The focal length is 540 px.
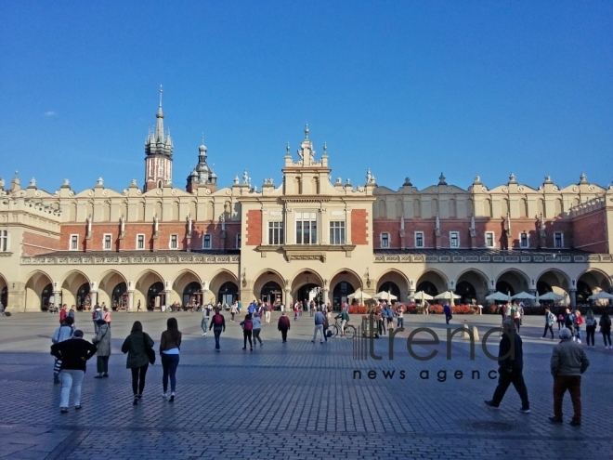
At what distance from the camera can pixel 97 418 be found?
9.27 m

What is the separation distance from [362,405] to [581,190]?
53.6 meters

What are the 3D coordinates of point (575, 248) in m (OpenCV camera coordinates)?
(26.63, 1.84, 53.91)

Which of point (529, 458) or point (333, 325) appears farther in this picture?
point (333, 325)

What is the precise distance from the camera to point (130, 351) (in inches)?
420

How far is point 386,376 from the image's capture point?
45.0 ft

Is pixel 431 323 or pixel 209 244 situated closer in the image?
pixel 431 323

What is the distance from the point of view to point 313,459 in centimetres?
707

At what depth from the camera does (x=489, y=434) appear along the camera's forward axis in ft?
27.3

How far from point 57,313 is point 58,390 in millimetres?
38469

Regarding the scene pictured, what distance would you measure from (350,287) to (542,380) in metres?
37.9

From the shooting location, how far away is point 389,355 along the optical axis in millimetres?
17734

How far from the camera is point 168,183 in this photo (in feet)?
196

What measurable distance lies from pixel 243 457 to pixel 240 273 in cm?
4210

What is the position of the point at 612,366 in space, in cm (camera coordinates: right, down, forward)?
(888, 396, 1580)

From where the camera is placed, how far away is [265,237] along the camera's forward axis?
161 ft

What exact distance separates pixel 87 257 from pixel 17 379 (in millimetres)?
39433

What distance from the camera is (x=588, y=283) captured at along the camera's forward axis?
49.9 meters

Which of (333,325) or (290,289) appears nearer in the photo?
(333,325)

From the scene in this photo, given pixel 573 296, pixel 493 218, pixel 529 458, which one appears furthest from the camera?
pixel 493 218

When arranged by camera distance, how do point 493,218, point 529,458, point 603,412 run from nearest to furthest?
1. point 529,458
2. point 603,412
3. point 493,218

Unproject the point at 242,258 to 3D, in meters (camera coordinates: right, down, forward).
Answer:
(-5.70, 2.58, 48.72)

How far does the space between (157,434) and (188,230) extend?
4973 centimetres
